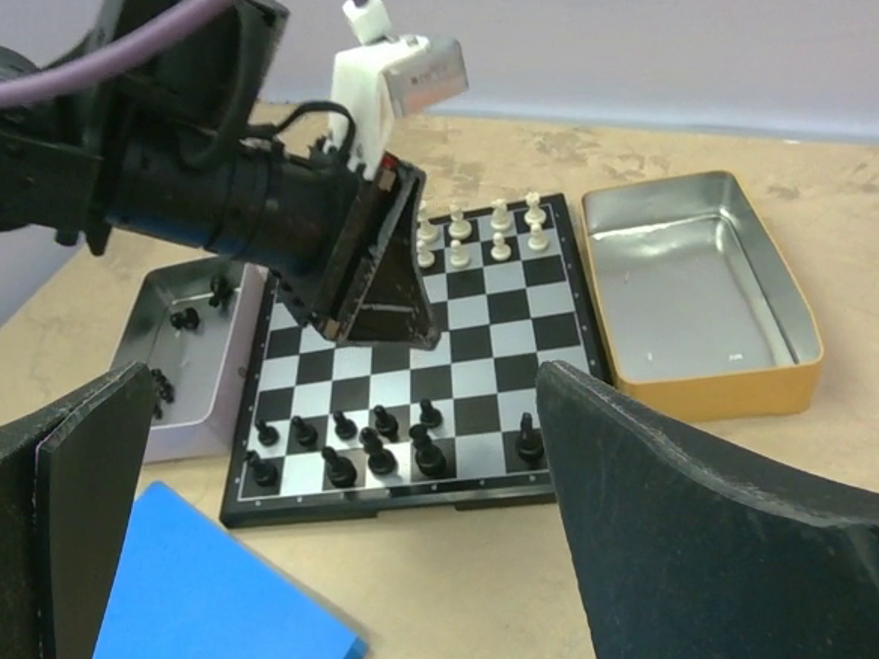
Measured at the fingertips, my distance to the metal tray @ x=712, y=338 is 39.8 cm.
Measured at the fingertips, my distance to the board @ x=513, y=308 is 38.3 cm.
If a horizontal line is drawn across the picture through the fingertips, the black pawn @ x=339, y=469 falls below it.
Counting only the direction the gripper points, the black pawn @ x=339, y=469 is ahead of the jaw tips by 11.4 cm.
